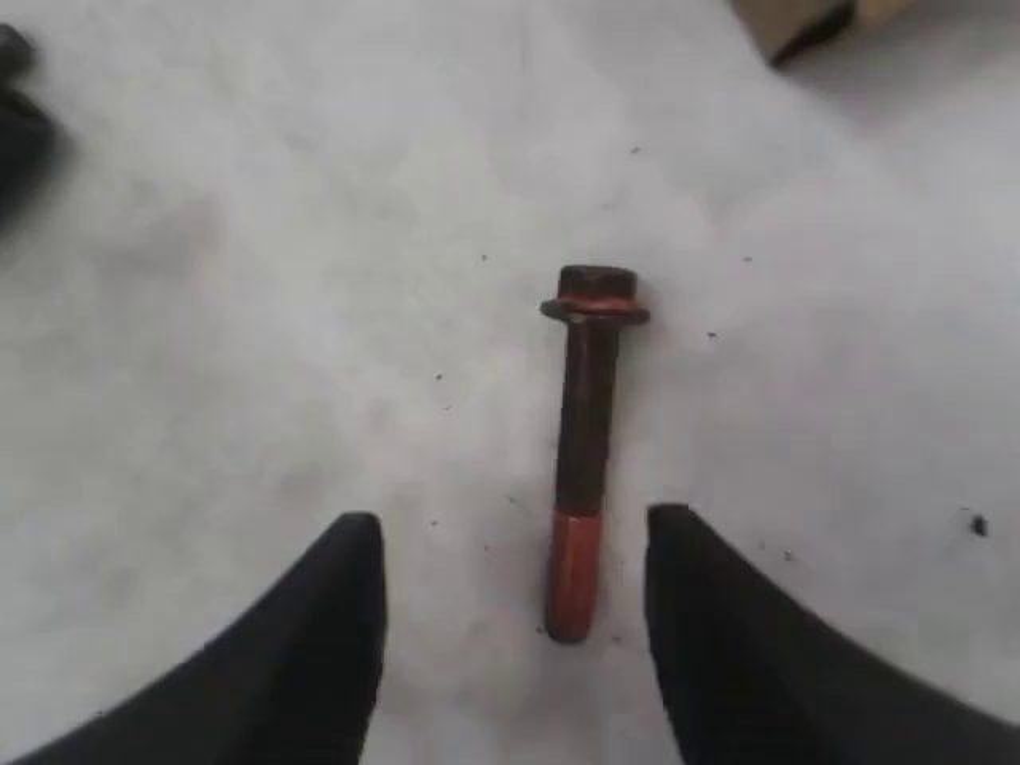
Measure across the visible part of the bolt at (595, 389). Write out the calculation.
Real size ≈ 7.1 cm
Opposite edges: (595, 266), (597, 607)
Size in the image = √((597 - 595)² + (607 - 266)²) = 341 px
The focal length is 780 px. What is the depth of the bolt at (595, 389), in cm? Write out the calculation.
Distance = focal length × real size / size in the image = 780 × 7.1 / 341 = 16.2 cm
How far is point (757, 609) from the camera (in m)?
0.09
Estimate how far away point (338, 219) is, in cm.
16.1
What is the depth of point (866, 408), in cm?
15.7
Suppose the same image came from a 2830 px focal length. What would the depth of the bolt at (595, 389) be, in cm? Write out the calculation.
Distance = focal length × real size / size in the image = 2830 × 7.1 / 341 = 58.9 cm
